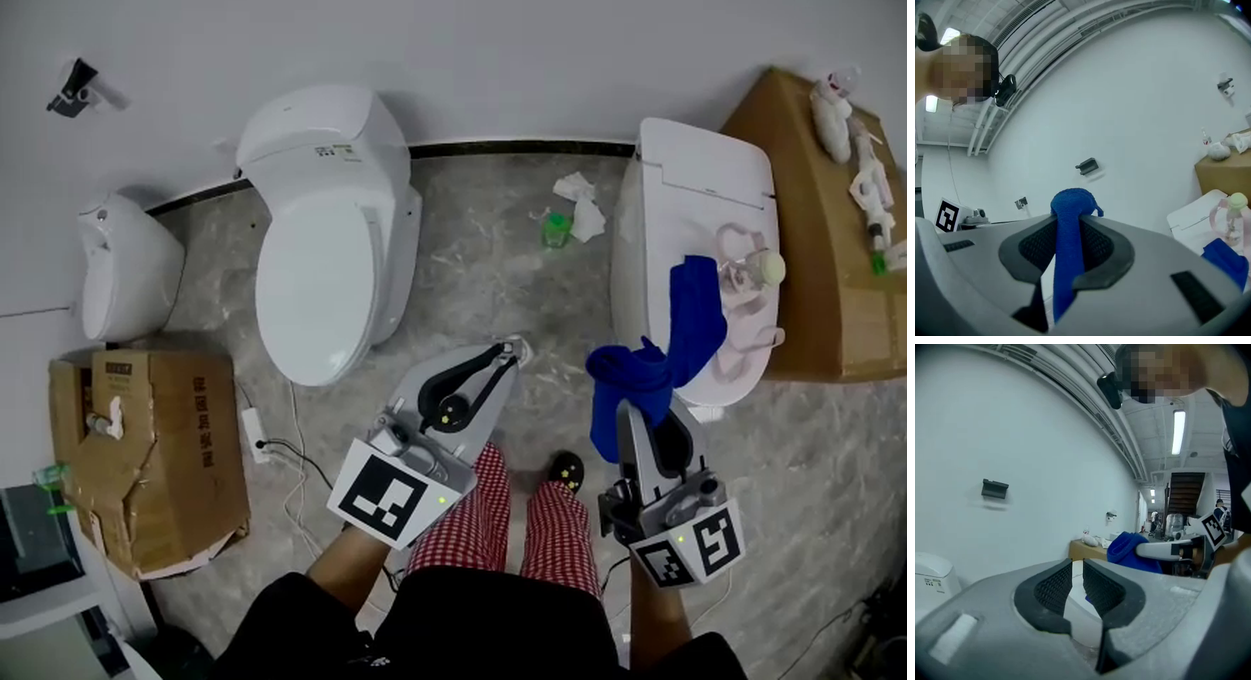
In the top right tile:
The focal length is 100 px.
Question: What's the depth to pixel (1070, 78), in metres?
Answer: 0.971

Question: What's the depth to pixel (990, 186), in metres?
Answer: 1.723

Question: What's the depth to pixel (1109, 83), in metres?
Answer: 0.818

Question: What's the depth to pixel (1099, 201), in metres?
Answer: 0.917

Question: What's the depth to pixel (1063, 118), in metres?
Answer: 1.027

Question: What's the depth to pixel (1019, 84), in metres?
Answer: 1.058

